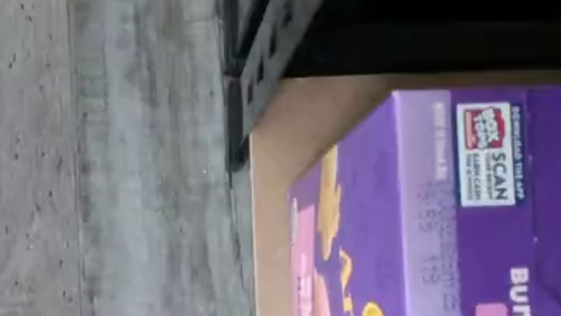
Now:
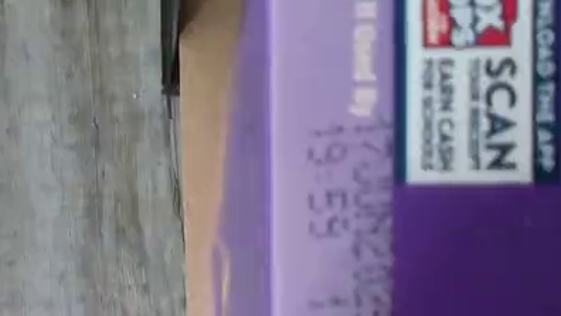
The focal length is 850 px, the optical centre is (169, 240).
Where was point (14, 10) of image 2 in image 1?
[115, 109]
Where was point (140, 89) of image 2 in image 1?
[209, 166]
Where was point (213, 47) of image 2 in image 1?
[274, 137]
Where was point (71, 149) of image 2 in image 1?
[157, 211]
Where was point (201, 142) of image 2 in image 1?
[267, 203]
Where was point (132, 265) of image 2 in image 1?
[203, 299]
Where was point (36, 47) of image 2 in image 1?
[131, 136]
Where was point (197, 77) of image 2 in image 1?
[263, 158]
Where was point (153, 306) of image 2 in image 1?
out of view
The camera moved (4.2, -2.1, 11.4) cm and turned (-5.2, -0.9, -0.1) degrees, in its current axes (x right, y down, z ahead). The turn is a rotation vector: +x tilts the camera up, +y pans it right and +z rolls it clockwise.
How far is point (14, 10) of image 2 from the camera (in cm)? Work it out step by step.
Match in image 1: (115, 109)
Lens distortion: small
With the camera's turn undone = (115, 109) rotated by (5.2, 0.9, 0.1) degrees = (128, 29)
Parallax in x = 128 - 14 = 114 px
Pixels from centre = 128 - 169 = -41 px
Depth = (focal length * move right - pixels from centre * move ahead) / parallax = (850 * 4.2 - (-41) * 11.4) / 114 = (3570 - (-467.4)) / 114 = 4037.4 / 114 = 35.4 cm
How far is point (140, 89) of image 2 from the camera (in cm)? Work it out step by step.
Match in image 1: (209, 166)
Lens distortion: small
With the camera's turn undone = (209, 166) rotated by (5.2, 0.9, 0.1) degrees = (223, 87)
Parallax in x = 223 - 140 = 83 px
Pixels from centre = 223 - 169 = 54 px
Depth = (focal length * move right - pixels from centre * move ahead) / parallax = (850 * 4.2 - 54 * 11.4) / 83 = (3570 - 615.6) / 83 = 2954.4 / 83 = 35.6 cm
